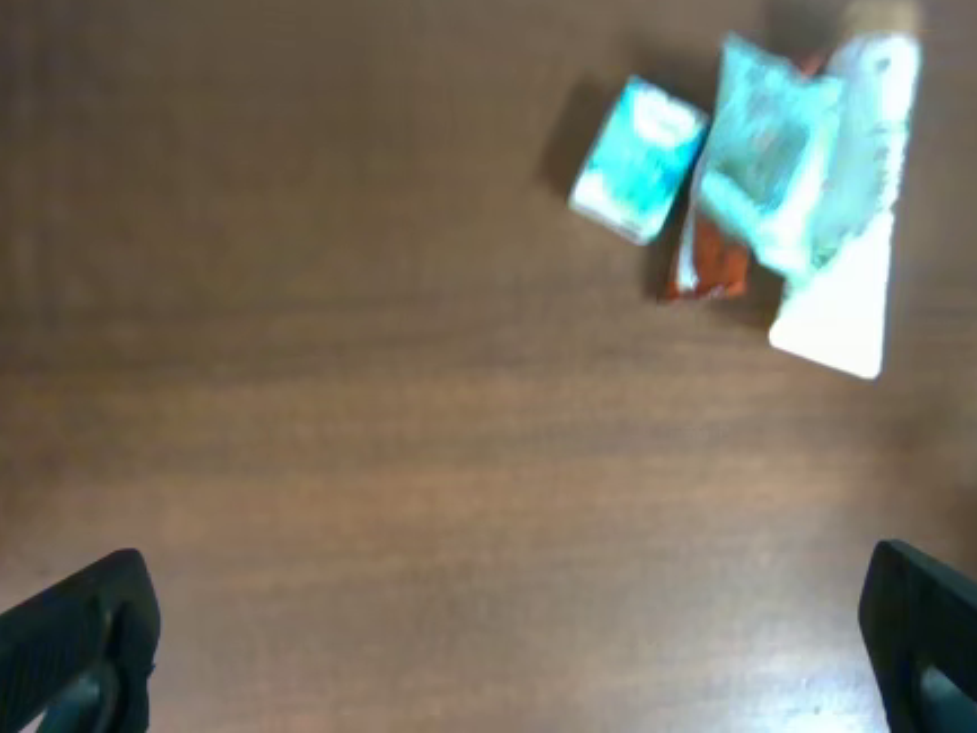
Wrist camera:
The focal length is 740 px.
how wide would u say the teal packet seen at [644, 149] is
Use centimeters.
4.9 cm
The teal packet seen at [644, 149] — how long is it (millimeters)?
81 mm
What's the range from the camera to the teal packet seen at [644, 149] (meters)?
0.401 m
